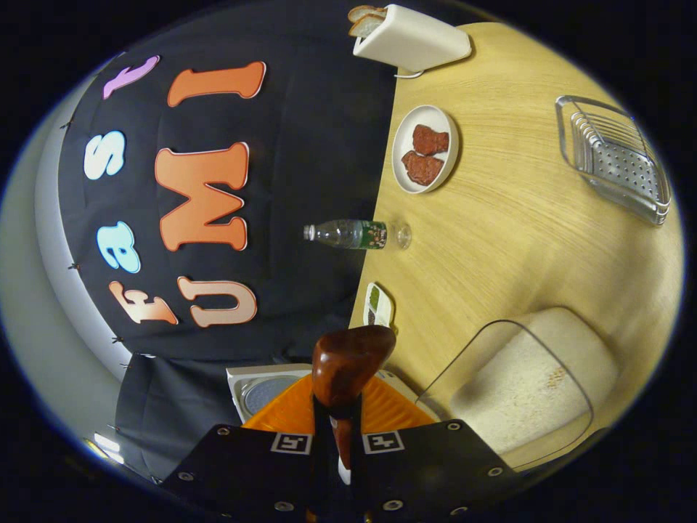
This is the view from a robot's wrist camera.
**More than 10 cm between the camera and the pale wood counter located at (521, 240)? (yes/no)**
yes

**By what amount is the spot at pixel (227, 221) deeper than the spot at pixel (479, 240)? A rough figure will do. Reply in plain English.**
Just about 35 cm.

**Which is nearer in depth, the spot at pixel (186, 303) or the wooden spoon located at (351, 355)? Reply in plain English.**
Pretty sure it's the wooden spoon located at (351, 355).

